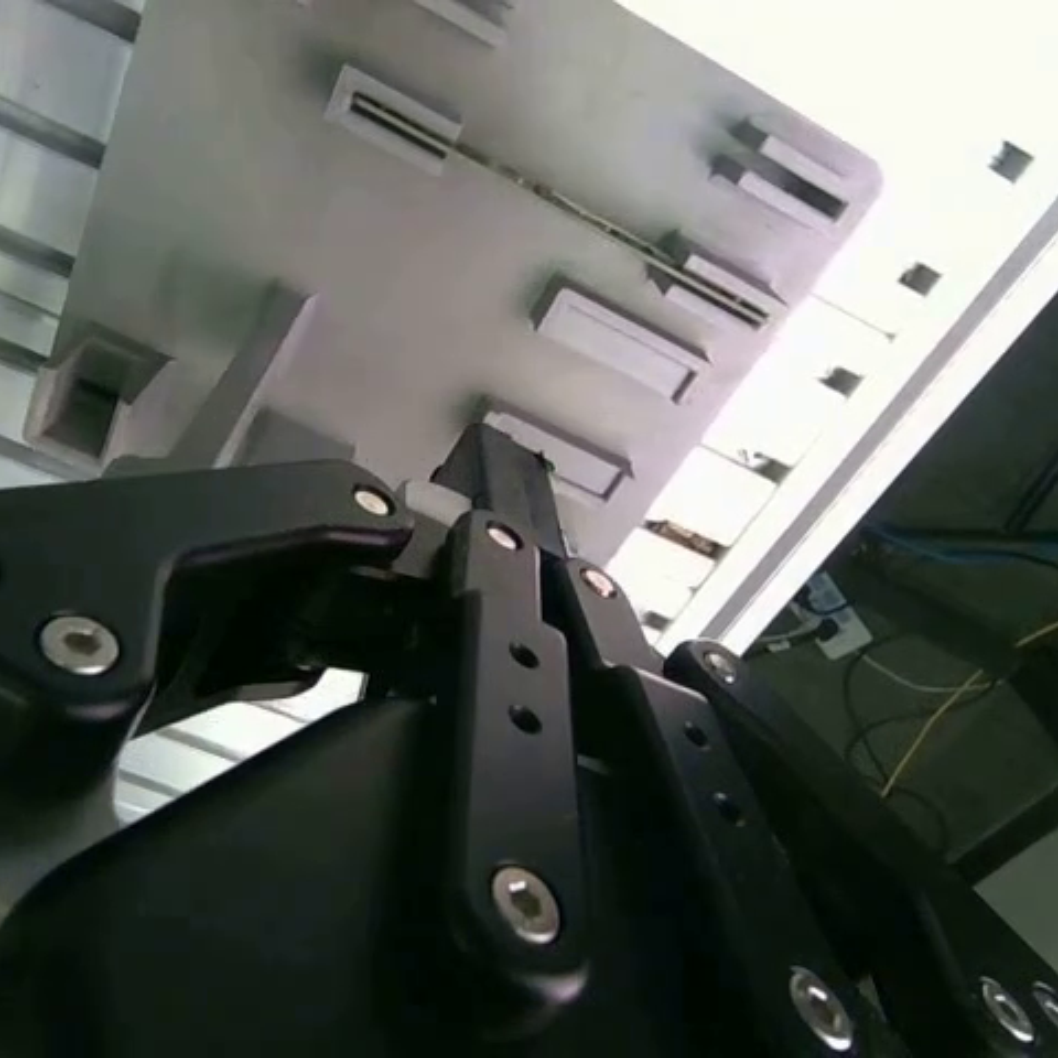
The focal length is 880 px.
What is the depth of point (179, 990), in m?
0.056
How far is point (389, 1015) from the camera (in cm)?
6.1
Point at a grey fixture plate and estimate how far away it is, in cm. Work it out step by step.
Location: (232, 192)
Edges: (121, 99), (767, 341)
Apparent size = √((767 - 121)² + (341 - 99)²) = 690 px
Real size ≈ 21.7 cm
Distance = focal length × real size / apparent size = 880 × 21.7 / 690 = 27.7 cm
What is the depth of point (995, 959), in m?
0.086
